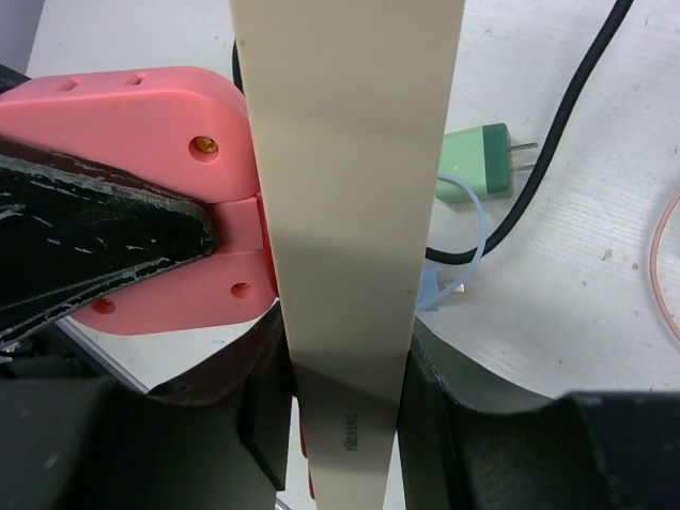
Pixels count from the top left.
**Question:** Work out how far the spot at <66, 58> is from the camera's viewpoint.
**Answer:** 47.5 cm.

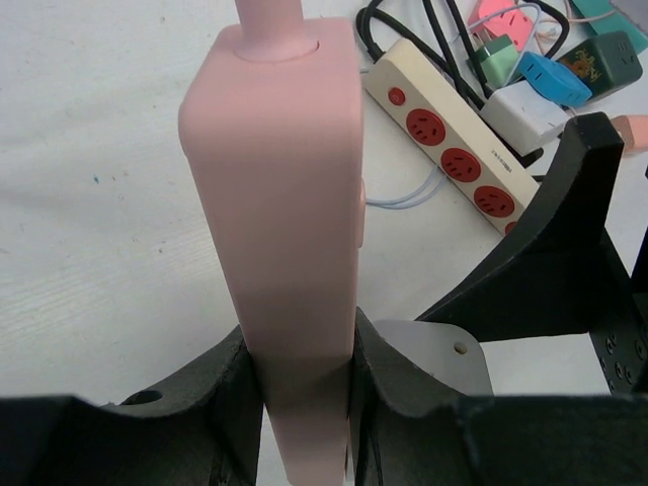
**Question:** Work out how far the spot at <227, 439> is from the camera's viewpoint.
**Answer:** 8.1 cm.

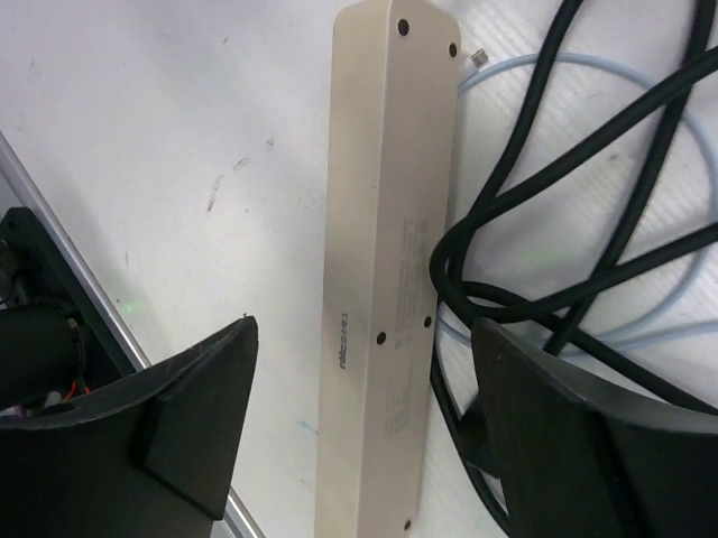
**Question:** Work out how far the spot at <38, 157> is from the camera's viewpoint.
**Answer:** 31.2 cm.

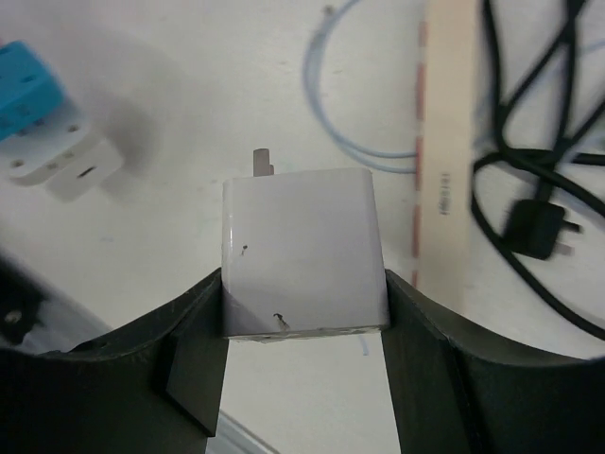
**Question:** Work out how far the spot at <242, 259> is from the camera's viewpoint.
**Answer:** 12.3 cm.

